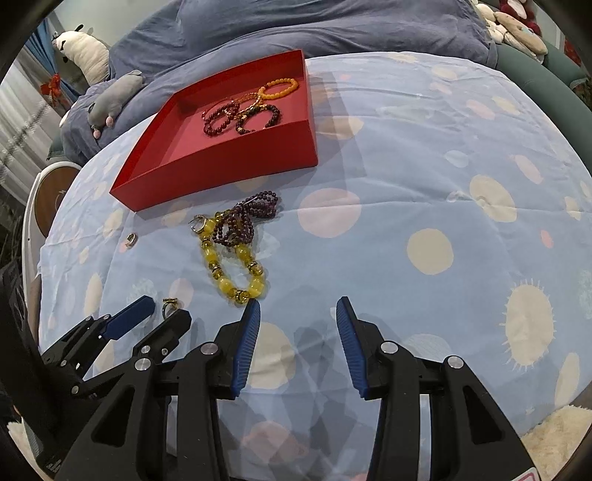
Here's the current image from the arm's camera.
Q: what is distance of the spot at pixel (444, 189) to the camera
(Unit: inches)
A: I'd say 6 inches.
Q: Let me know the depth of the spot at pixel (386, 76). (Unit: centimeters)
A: Its depth is about 25 centimeters.
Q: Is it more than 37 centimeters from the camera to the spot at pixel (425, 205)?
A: no
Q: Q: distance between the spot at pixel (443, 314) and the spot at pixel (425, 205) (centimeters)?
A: Just about 8 centimeters.
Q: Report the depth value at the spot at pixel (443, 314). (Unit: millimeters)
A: It's roughly 120 millimeters from the lens.
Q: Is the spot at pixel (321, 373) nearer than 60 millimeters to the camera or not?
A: no
